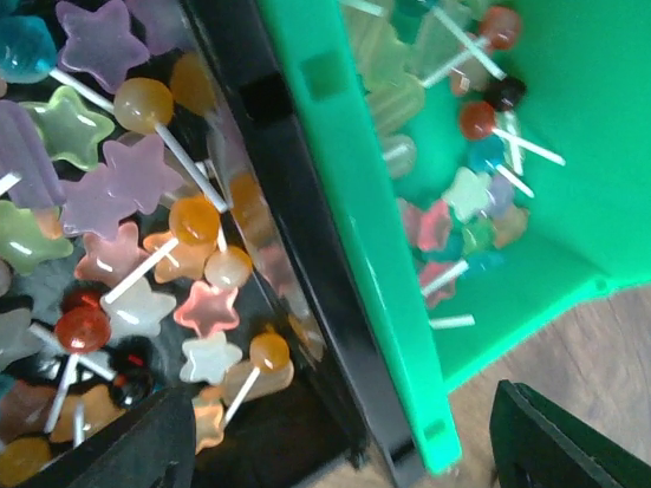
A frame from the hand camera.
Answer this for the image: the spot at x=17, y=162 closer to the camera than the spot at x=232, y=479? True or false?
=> True
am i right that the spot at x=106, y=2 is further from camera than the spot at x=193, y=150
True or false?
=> False
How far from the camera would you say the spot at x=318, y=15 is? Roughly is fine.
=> 66mm
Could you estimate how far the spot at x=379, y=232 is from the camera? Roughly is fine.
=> 83mm
